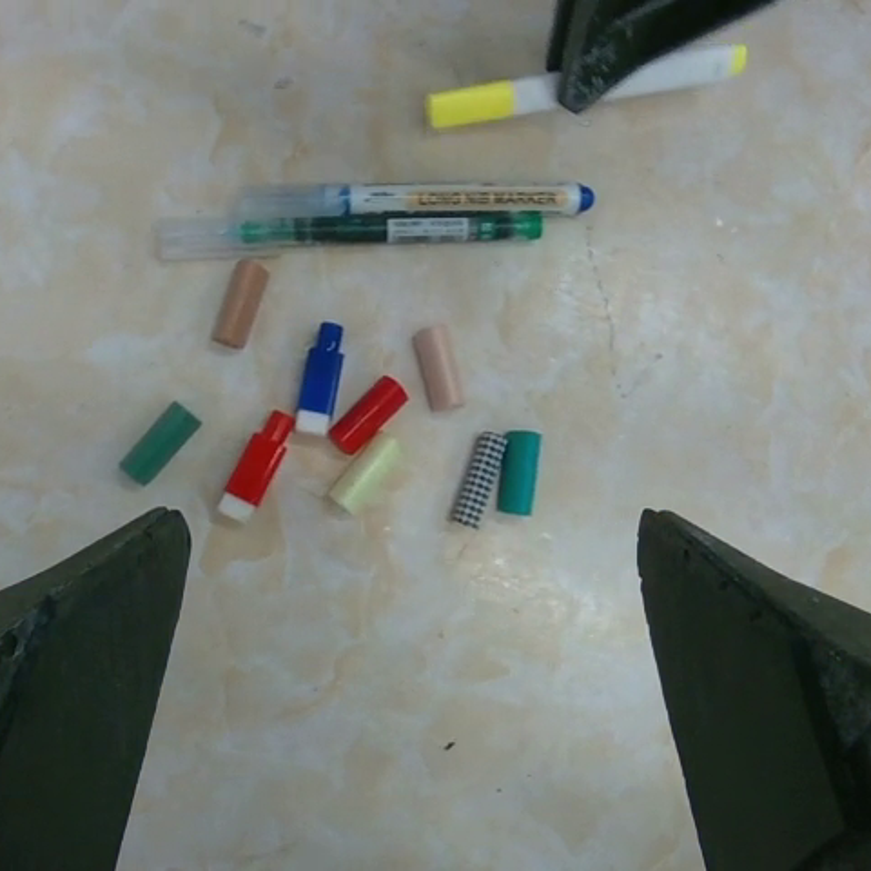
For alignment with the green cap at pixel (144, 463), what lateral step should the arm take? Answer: left 9.2 centimetres
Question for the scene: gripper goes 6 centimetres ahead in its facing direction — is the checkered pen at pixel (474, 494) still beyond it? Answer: yes
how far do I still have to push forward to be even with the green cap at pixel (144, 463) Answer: approx. 8.6 centimetres
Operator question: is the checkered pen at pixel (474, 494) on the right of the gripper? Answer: yes
